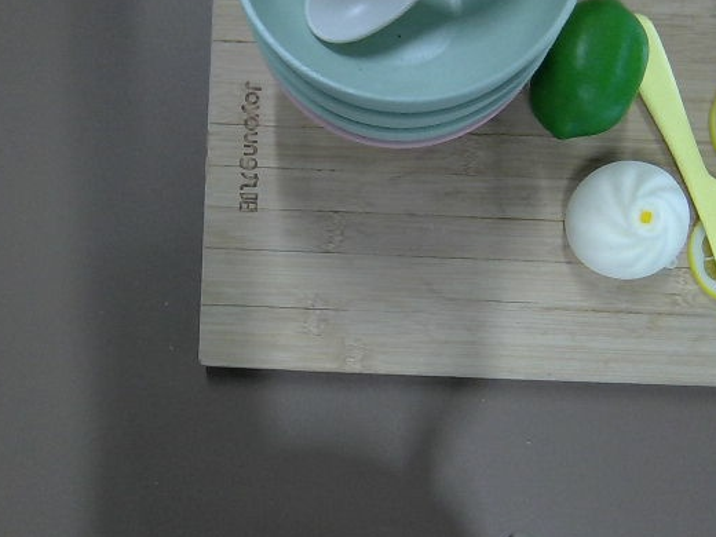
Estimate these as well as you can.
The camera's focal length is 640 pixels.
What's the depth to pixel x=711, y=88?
13.4 in from the camera.

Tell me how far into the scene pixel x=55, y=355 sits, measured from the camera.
The depth is 14.1 in.

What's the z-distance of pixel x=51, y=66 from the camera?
The camera is 14.2 in from pixel x=51, y=66.

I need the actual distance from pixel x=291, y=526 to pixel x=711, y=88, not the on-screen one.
I'd say 13.0 in.

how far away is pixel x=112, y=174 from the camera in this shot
14.1 in.

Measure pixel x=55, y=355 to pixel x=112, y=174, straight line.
I'd say 4.2 in.

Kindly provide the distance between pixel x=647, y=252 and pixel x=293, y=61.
It's about 7.6 in.

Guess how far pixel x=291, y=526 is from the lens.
About 13.9 in.

